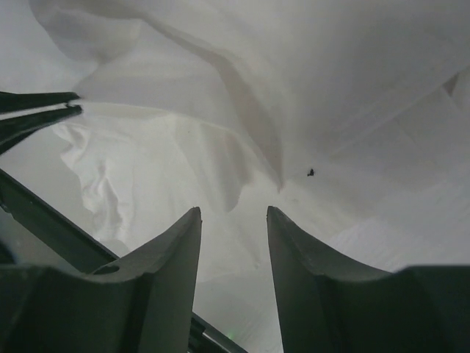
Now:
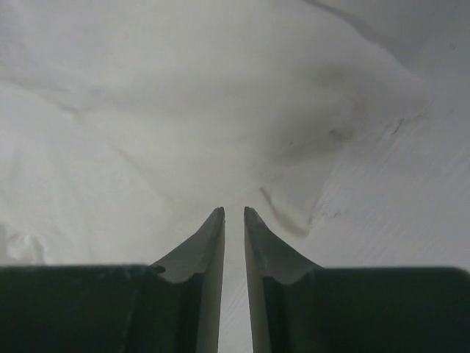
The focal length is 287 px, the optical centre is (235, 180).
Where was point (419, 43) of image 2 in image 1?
out of view
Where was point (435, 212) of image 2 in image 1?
out of view
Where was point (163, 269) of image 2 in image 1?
on the gripper
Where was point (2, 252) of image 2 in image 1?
[74, 208]
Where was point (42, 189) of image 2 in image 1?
[106, 133]
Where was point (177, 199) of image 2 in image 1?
[271, 131]
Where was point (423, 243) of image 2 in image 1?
out of view
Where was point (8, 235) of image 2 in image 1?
[78, 190]
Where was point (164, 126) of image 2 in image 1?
[260, 17]
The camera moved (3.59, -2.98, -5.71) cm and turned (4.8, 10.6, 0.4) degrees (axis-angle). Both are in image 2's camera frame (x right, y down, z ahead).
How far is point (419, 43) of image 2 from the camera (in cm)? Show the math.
Same point in image 1: out of view, so can't triangulate
Depth ~ 13.1 cm
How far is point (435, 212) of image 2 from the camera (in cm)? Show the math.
Same point in image 1: out of view, so can't triangulate
Depth ~ 16.5 cm
